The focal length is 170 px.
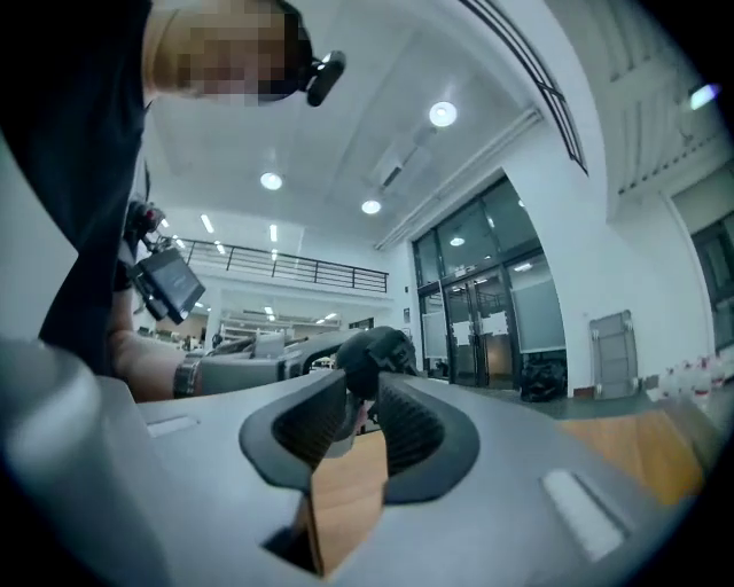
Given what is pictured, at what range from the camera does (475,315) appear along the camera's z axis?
132.72 inches

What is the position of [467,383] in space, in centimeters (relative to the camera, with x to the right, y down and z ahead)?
(232.5, 214.4, 322.7)

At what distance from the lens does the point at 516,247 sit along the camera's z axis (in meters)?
2.63

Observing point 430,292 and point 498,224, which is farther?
point 430,292

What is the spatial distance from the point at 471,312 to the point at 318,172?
17.562ft

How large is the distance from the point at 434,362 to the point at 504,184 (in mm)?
4734

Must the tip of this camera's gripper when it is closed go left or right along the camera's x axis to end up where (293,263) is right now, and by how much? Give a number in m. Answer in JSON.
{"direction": "left", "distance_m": 2.092}

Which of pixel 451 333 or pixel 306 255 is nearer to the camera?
pixel 451 333

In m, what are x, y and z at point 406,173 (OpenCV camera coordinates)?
(1.143, -2.983, 3.995)

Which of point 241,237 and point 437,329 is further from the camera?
point 241,237

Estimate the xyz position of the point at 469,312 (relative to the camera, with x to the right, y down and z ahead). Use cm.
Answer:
(240.0, 56.3, 351.9)

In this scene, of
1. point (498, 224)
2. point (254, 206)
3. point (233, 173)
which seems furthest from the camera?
point (254, 206)

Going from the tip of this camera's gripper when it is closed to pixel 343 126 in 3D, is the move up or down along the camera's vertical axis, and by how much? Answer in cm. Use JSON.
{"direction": "up", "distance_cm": 386.3}

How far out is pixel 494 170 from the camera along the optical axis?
2.78 m

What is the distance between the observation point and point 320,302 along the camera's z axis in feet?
16.78

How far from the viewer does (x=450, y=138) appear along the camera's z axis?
9.770 ft

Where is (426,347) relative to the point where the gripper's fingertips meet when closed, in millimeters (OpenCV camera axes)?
(1796, 1666, 4495)

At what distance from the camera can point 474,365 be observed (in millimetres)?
3177

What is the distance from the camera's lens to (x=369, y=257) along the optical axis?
20.413 feet

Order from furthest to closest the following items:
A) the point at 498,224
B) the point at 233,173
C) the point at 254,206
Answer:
the point at 254,206, the point at 233,173, the point at 498,224

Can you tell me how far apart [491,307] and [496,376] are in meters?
1.39

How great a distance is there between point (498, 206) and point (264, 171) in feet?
20.07

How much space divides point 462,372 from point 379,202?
17.109 ft

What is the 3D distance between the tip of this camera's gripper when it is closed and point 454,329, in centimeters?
443.0

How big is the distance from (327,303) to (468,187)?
16.131ft

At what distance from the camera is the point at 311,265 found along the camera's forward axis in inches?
203.81

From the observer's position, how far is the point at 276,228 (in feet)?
18.19
